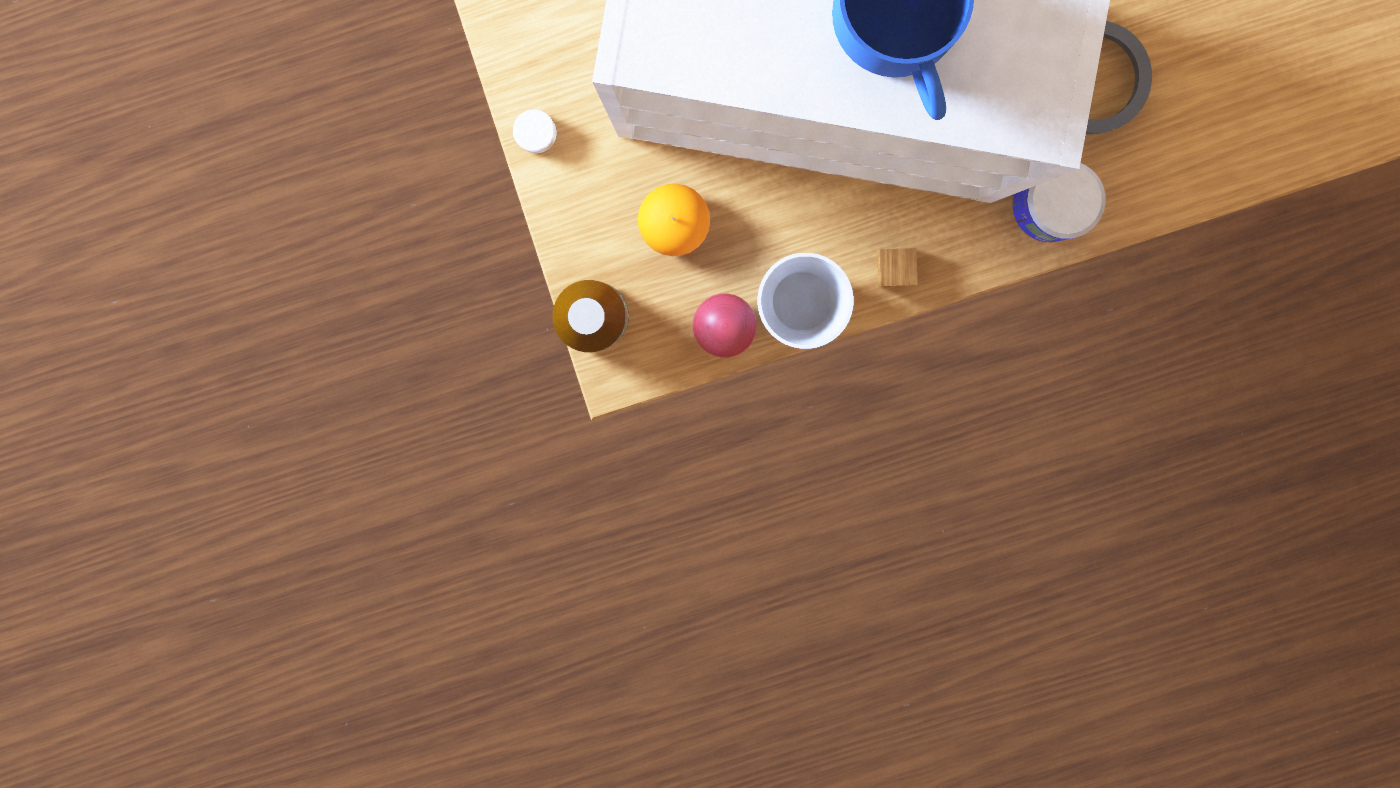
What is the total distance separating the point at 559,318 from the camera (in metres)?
2.31

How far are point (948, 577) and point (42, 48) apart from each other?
1242 mm

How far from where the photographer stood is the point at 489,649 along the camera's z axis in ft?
10.72

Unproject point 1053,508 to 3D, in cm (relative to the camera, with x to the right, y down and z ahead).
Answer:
(42.0, 13.6, 326.2)

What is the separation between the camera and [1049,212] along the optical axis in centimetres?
231.9

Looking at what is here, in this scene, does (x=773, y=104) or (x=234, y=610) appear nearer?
(x=773, y=104)

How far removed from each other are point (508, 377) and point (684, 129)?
1.06 m

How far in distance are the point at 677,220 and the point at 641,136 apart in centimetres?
9.4

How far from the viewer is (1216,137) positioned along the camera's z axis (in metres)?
2.44

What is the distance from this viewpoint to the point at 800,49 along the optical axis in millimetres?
1863

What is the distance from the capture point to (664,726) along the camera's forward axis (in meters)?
3.27

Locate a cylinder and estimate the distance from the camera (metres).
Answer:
(534, 131), 2.407 metres

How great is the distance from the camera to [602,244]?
2442 mm

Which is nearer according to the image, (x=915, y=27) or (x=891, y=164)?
(x=915, y=27)

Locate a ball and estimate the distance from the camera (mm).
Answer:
(724,325), 2387 mm

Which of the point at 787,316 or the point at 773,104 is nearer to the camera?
the point at 773,104

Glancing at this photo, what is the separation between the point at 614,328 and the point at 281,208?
1.04 m

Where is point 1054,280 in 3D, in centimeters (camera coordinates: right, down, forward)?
(42.0, -13.4, 325.4)

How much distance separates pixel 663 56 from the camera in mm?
1863
